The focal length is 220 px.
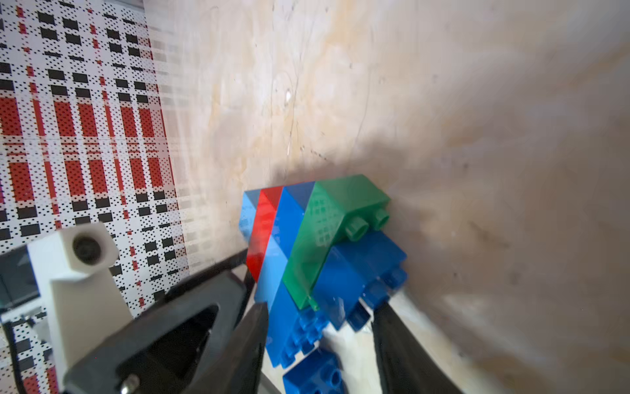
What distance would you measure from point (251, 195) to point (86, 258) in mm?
115

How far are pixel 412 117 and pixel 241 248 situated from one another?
0.729 ft

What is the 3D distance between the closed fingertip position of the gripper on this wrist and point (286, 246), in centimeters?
3.6

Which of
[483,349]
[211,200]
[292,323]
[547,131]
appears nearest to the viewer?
[547,131]

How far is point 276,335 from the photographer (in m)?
0.125

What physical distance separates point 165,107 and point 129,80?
15.4 centimetres

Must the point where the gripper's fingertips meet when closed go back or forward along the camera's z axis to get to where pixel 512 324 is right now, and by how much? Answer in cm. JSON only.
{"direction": "back", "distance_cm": 2.0}

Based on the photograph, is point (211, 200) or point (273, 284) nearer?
point (273, 284)

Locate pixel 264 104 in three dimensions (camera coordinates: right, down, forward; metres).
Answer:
(-0.042, -0.066, 0.177)

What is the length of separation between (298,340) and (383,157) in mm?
99

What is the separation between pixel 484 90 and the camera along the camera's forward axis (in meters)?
0.072

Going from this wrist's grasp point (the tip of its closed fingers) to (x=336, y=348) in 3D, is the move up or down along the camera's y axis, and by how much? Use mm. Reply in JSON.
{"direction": "down", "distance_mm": 45}

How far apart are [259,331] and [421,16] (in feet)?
0.411

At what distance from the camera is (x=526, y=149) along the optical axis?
0.066 m

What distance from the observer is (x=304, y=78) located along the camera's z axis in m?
0.138

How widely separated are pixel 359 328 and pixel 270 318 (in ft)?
0.208

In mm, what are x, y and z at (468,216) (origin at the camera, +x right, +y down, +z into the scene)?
(55, 8, 80)

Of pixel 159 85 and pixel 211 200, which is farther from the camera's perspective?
pixel 159 85

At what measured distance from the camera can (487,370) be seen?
0.083 m

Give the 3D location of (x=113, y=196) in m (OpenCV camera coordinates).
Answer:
(-0.465, 0.006, 0.501)

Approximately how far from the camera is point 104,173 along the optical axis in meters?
0.496

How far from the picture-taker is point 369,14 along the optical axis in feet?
0.325

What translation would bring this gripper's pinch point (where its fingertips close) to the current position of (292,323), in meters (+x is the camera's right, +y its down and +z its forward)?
(-0.013, 0.012, 0.018)

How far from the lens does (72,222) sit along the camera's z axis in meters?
0.458

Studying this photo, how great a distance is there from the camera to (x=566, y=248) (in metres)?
0.063

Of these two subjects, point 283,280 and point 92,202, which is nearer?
point 283,280

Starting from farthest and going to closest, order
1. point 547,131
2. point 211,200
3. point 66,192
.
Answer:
point 66,192 > point 211,200 > point 547,131
